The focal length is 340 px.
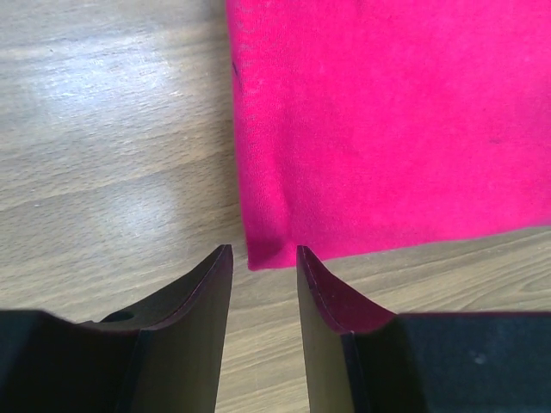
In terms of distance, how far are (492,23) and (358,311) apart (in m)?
0.14

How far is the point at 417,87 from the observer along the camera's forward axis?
0.15 meters

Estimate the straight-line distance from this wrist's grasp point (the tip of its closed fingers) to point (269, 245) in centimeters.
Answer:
1.5

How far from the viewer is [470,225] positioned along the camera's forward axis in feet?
0.58

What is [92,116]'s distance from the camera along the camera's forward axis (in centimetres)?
14.0

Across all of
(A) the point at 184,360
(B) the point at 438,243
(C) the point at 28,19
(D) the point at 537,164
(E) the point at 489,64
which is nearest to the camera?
(A) the point at 184,360

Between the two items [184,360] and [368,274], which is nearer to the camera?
[184,360]

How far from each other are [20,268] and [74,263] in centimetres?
2.4

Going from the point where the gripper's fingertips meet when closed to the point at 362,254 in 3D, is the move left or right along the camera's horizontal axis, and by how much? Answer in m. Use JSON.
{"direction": "right", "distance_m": 0.056}

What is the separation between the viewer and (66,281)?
0.17m

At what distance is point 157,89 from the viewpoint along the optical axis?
0.14 meters

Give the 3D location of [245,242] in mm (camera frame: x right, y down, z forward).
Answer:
(-17, 17, 177)

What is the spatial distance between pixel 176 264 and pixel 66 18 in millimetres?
115

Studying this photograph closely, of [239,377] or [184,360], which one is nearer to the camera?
[184,360]

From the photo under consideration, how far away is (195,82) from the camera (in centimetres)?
14.3

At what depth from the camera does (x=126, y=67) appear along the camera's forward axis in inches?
5.34

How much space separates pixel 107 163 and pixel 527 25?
0.20 m

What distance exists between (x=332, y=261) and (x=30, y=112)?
0.523ft

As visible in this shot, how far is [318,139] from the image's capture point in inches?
5.93

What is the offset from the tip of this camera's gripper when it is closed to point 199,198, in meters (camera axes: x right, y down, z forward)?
(-0.032, -0.025, 0.014)

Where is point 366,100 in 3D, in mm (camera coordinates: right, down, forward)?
(39, -48, 147)

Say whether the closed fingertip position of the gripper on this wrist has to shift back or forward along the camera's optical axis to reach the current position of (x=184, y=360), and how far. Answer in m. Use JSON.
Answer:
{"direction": "back", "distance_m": 0.075}

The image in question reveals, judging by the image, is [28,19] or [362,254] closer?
[28,19]

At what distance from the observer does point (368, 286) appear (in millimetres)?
205

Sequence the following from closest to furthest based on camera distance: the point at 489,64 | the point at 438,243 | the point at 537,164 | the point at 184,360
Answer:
the point at 184,360
the point at 489,64
the point at 537,164
the point at 438,243

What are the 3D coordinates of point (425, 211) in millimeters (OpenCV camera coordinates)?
(75, 0, 169)
